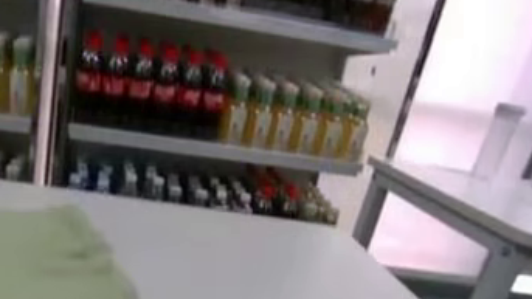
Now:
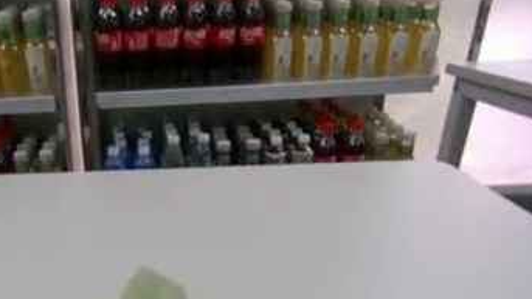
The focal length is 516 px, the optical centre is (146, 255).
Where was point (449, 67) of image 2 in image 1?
[370, 159]
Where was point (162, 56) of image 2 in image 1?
[133, 103]
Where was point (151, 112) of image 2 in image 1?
[115, 150]
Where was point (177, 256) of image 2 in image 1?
[130, 261]
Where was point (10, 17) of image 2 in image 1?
[2, 42]
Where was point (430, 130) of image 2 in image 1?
[350, 210]
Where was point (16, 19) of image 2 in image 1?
[7, 44]
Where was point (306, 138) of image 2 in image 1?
[247, 197]
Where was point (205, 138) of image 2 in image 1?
[160, 182]
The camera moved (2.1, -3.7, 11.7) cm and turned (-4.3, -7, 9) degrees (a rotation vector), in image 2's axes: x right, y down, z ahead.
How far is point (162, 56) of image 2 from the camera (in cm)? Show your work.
In image 1: (133, 103)
Lens distortion: small
Corrected for the turn = (133, 103) rotated by (4.3, 7, -9) degrees = (169, 59)
Parallax in x = 169 - 162 = 7 px, too small to triangulate
Estimated depth ≈ 130.4 cm
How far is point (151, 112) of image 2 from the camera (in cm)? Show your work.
In image 1: (115, 150)
Lens distortion: small
Corrected for the turn = (115, 150) rotated by (4.3, 7, -9) degrees = (158, 111)
Parallax in x = 158 - 151 = 7 px, too small to triangulate
Estimated depth ≈ 157.3 cm
